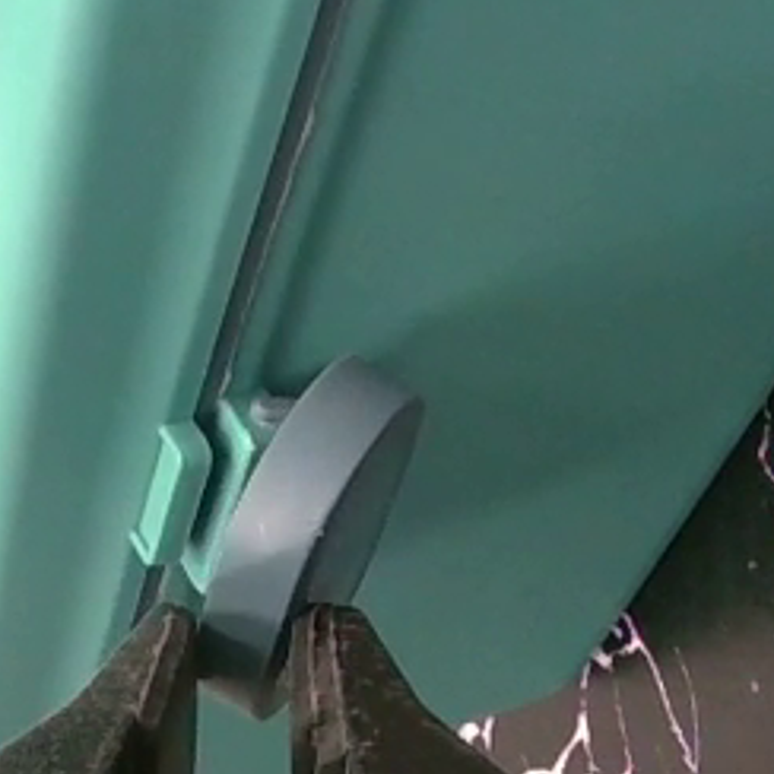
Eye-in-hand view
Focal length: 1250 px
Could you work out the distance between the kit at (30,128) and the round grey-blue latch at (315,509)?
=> 5 centimetres
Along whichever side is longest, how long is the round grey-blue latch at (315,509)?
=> 4 centimetres
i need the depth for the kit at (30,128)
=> 12 centimetres
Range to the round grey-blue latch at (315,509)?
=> 14 centimetres
